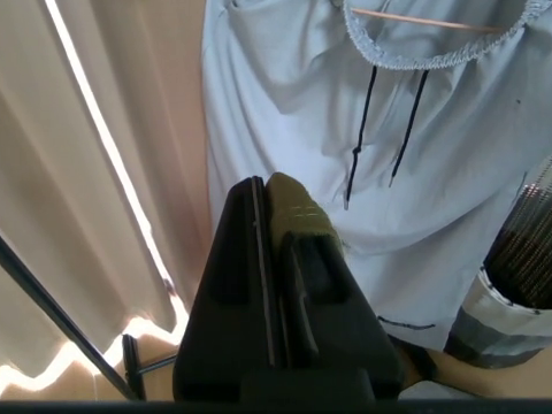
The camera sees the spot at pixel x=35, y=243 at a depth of 720 millimetres.
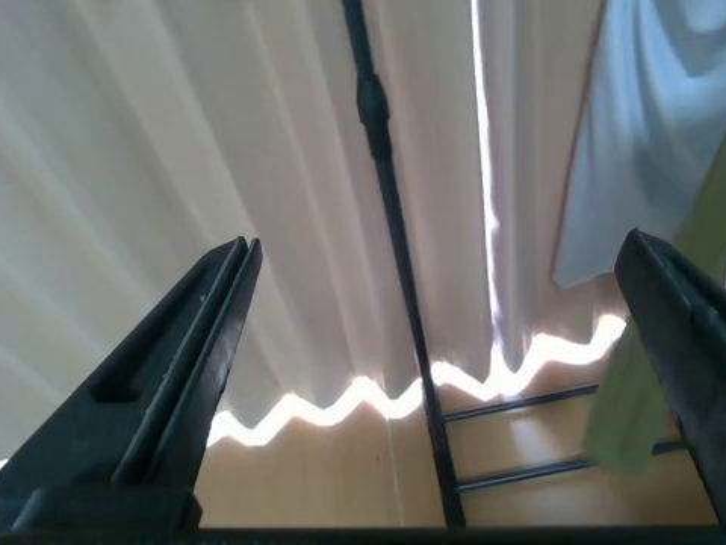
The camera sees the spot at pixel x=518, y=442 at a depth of 1074 millimetres.
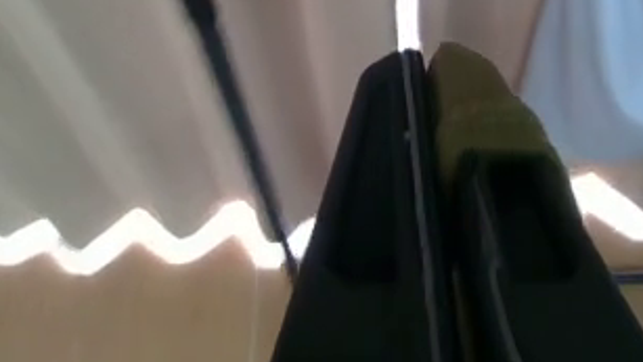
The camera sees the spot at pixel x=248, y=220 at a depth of 1267 millimetres.
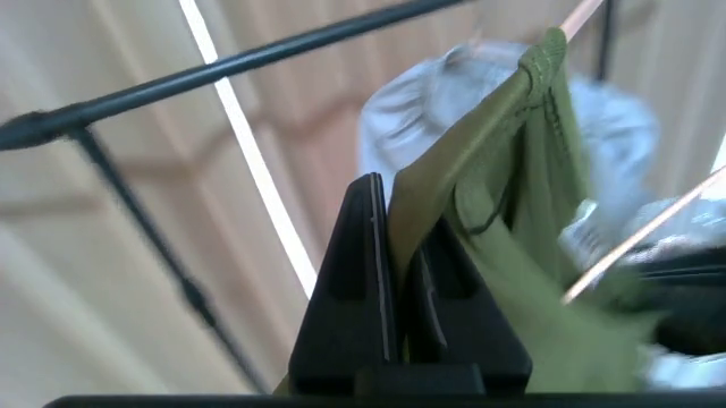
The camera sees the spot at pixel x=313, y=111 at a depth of 715 millimetres.
